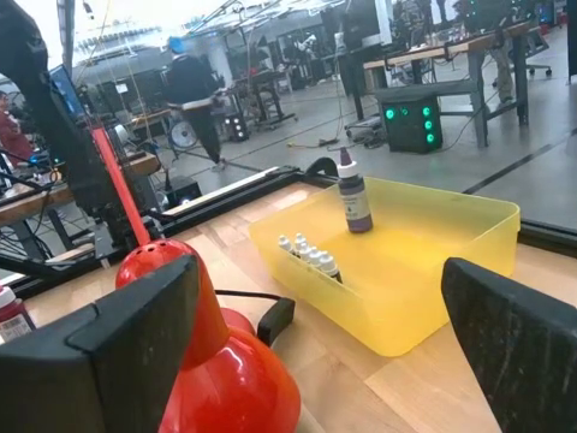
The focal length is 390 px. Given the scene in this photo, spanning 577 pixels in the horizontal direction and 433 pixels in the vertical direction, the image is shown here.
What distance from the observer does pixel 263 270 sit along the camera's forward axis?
530mm

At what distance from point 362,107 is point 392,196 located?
3.860 m

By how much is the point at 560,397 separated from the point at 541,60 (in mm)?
5397

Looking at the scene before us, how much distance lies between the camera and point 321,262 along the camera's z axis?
413 millimetres

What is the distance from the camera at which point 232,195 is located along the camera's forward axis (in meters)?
0.850

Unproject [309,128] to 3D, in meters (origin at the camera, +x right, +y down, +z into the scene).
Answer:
(0.233, -0.984, 4.357)

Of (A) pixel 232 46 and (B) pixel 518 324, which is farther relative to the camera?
(A) pixel 232 46

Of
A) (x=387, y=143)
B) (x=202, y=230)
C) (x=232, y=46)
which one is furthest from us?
(x=232, y=46)

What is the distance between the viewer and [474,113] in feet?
10.684

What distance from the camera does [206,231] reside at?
0.741 metres

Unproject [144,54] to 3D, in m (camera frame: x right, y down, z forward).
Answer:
(-1.430, -1.609, 3.859)

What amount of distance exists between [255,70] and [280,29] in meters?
0.515

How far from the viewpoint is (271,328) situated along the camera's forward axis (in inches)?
14.03

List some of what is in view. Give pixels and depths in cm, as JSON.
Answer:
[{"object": "purple bottle", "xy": [354, 191], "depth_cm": 51.9}]

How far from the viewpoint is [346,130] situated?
4056 mm

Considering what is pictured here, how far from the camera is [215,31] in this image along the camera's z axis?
407.0 centimetres

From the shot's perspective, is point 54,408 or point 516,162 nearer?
point 54,408

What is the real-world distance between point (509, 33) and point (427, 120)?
1.003m
